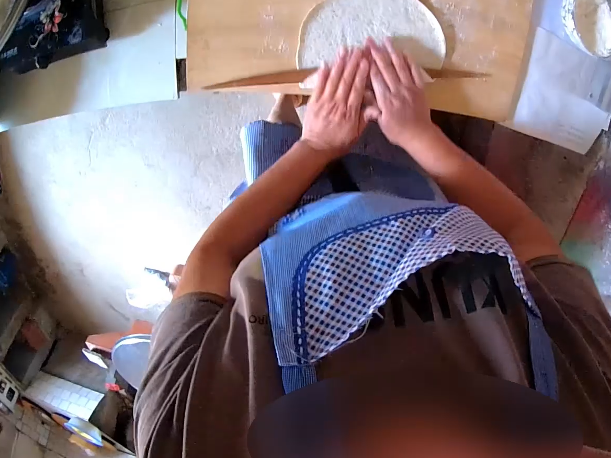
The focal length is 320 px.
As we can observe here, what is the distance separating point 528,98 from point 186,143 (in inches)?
51.14

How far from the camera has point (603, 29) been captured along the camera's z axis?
31.3cm

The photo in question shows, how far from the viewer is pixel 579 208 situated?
22.72 inches

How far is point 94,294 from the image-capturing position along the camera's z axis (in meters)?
2.05

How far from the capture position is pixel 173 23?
1.463 ft

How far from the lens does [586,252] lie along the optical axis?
0.55 meters

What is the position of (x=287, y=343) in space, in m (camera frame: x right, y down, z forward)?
(-0.013, 0.074, 0.201)

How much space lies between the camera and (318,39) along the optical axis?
0.42 metres

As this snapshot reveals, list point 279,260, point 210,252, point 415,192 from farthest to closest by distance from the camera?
point 415,192 → point 210,252 → point 279,260

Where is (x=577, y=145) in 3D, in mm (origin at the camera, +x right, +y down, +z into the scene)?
(593, -182, 507)

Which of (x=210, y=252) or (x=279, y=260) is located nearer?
(x=279, y=260)

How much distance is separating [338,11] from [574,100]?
51.3 cm

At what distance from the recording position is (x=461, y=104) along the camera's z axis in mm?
460

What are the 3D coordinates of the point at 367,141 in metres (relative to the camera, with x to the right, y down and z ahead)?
(0.120, -0.172, 0.613)

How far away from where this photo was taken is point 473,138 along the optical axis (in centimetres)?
114.9

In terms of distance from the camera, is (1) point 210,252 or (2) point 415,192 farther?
(2) point 415,192

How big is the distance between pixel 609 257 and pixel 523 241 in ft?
1.45

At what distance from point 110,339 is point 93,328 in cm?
112.6

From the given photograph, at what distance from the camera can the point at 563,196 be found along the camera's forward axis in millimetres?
635

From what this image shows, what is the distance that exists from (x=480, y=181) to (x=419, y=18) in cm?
26.6

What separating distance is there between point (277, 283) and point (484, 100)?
471 mm

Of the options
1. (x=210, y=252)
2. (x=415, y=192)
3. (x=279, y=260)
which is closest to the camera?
(x=279, y=260)
